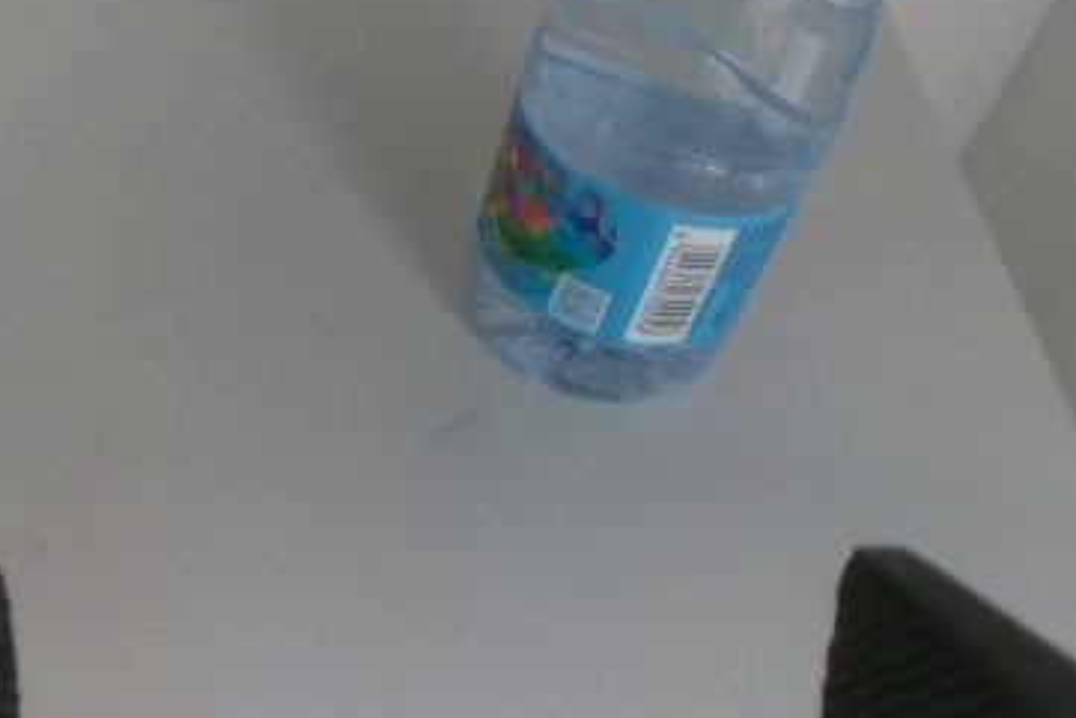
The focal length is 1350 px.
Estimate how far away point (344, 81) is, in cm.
38.4
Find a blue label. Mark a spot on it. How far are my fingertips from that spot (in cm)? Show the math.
Where the fingertips would meet: at (432, 633), depth ≈ 11.9 cm
Blue label: at (639, 272), depth ≈ 27.5 cm
Forward = object depth - fingertip depth = 27.5 - 11.9 = 15.6 cm
Right of the fingertips ≈ 5.1 cm
Down from the fingertips ≈ -3.2 cm
Total distance = √(forward² + right² + down²) = √(15.6² + 5.1² + (-3.2)²) = 16.7 cm
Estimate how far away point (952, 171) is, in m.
0.416
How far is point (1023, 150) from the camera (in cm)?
63.7
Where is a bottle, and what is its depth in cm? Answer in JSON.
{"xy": [704, 34], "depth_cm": 25.3}
